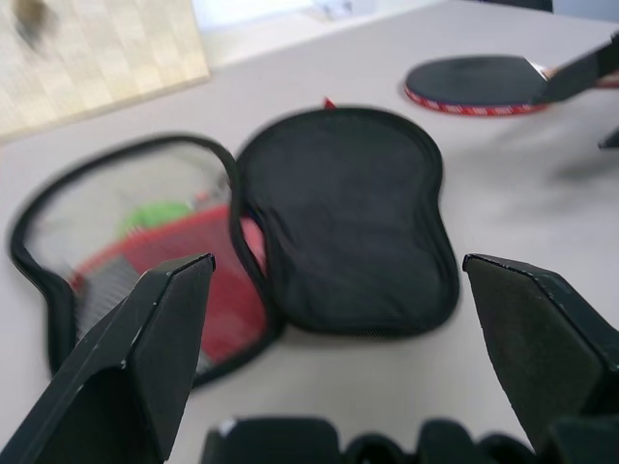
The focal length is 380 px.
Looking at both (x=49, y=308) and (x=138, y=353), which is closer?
(x=138, y=353)

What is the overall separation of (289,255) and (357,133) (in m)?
0.15

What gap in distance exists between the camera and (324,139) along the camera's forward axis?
0.34m

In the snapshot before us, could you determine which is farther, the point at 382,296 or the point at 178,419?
the point at 382,296

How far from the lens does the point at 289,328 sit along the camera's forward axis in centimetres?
21.3

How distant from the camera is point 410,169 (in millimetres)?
298

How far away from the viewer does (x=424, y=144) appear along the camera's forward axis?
12.83 inches

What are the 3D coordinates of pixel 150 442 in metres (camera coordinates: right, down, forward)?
(-0.028, 0.036, 0.065)

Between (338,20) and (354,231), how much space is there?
0.55 metres

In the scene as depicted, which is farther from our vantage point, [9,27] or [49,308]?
[9,27]

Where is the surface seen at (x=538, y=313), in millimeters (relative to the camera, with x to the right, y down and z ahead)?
(44, 15, 73)

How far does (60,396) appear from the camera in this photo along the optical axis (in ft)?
0.18

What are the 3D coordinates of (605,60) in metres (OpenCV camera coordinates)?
(0.202, -0.119, 0.256)

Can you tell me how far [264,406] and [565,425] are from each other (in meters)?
0.15

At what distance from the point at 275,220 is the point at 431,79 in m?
0.28

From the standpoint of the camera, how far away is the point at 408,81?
432 mm

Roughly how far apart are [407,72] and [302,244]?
0.33 meters

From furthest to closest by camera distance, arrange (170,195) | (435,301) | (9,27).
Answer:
(9,27)
(170,195)
(435,301)

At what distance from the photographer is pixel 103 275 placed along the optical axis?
0.24 meters

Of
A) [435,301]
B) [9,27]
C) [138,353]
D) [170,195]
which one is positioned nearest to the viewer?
[138,353]

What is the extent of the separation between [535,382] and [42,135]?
1.669 feet

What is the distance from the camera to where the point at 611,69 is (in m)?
0.26

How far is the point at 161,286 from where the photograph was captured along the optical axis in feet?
0.24
